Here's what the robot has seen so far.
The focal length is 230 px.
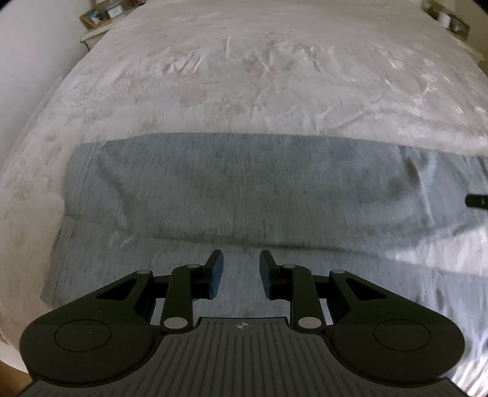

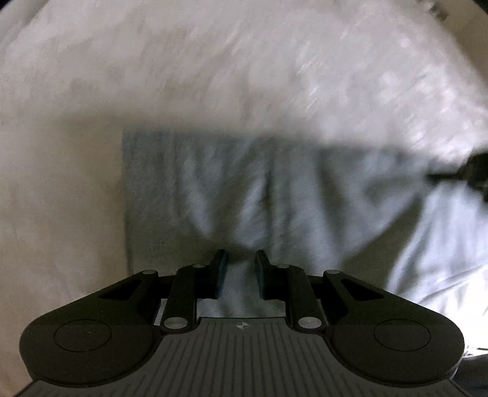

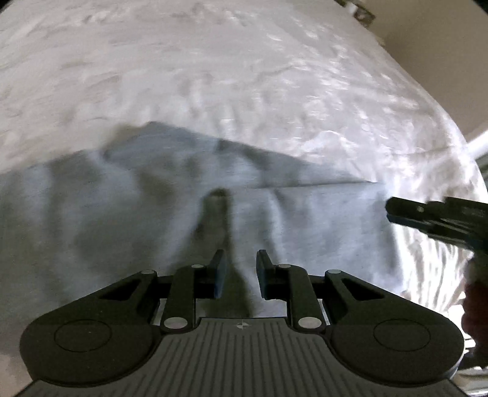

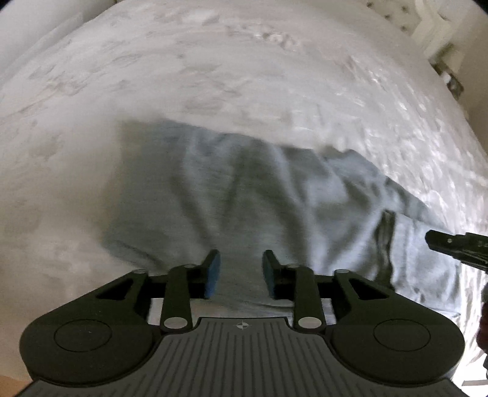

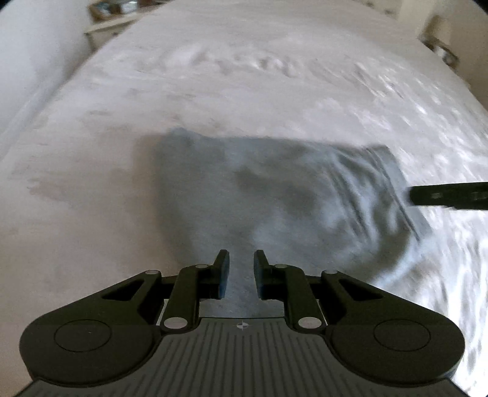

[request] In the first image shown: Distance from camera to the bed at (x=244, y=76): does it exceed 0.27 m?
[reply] Yes.
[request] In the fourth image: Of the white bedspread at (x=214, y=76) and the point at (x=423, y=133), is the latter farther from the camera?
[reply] Yes.
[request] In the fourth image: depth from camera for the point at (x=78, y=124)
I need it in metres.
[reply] Maybe 0.235 m.
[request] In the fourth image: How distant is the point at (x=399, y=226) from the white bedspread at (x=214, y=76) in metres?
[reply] ~0.378 m
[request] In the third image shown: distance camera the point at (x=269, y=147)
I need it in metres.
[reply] It's roughly 0.265 m from the lens.
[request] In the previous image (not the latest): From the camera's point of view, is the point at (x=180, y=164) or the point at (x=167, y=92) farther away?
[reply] The farther one is the point at (x=167, y=92).
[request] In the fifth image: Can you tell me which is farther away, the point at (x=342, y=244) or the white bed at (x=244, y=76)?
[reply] The white bed at (x=244, y=76) is farther.
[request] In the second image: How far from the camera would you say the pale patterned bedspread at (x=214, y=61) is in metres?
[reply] Roughly 0.194 m.
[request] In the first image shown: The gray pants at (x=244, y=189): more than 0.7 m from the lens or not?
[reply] No.
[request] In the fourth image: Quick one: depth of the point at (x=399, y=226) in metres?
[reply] Approximately 0.294 m.
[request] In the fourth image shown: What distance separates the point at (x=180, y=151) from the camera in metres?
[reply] Depth: 0.248 m.
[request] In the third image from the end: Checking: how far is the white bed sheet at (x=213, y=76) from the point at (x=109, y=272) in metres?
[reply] About 0.273 m apart.
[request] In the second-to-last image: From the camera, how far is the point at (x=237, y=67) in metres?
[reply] About 0.352 m.
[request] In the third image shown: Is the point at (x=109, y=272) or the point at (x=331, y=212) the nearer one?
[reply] I'd say the point at (x=109, y=272).
